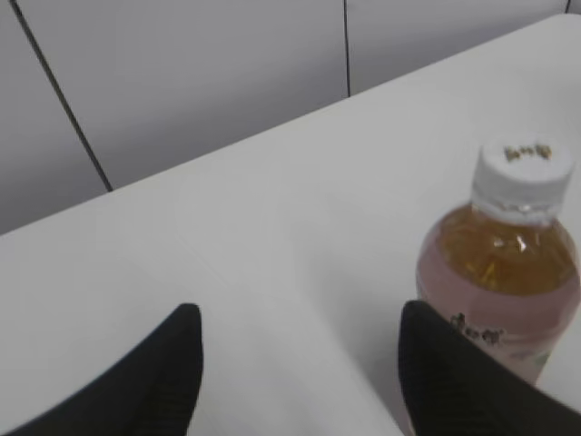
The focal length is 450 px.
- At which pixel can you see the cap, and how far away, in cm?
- <525, 177>, 15.1 cm
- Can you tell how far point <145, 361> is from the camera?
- Approximately 8.8 cm.
